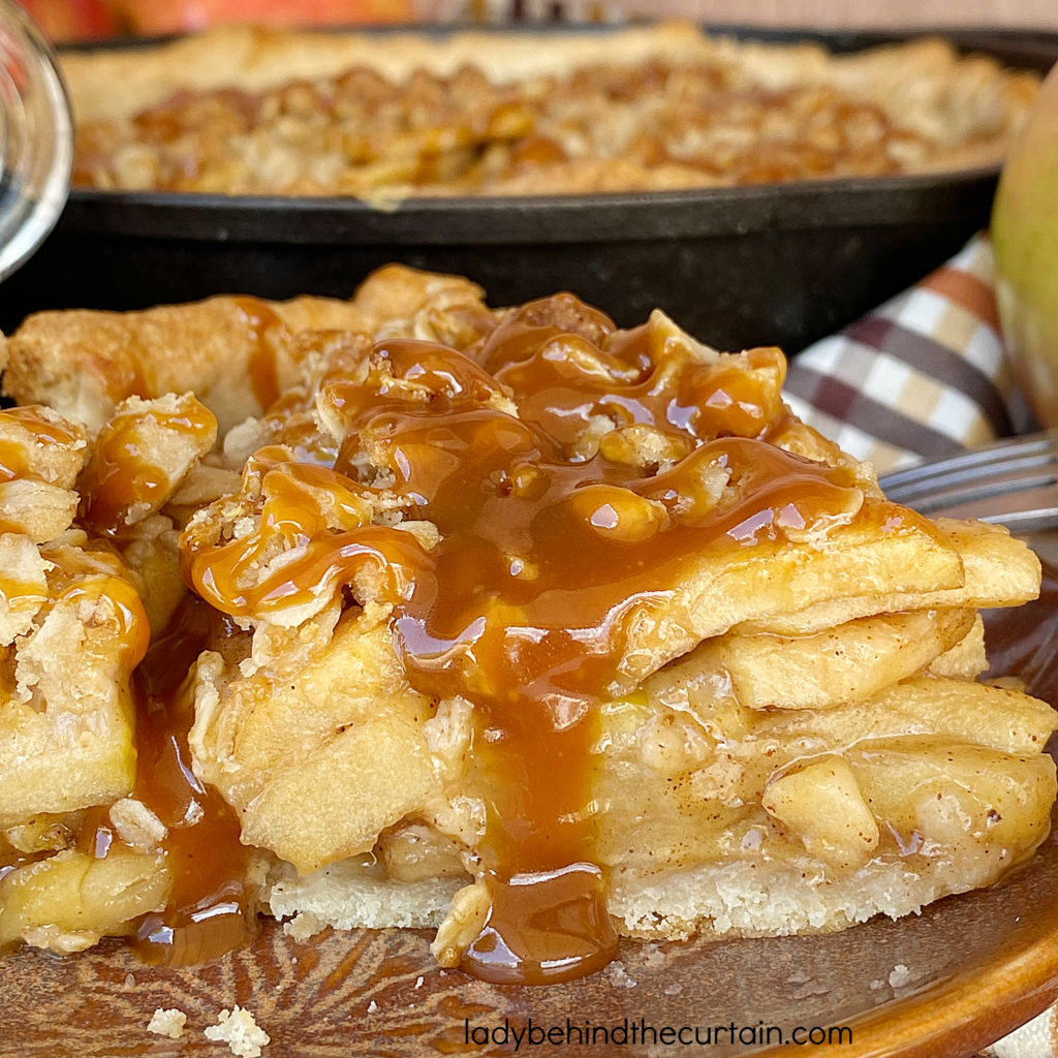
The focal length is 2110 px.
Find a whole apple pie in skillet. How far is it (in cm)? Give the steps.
Location: (523, 114)
Endpoints: (79, 114), (1026, 105)
Apparent size = √((1026 - 79)² + (114 - 105)²) = 947 px
Physical size ≈ 24.0 cm
Distance = focal length × physical size / apparent size = 2110 × 24.0 / 947 = 53.5 cm
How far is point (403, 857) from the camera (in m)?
0.276
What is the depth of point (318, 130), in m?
0.530
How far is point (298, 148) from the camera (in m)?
0.519
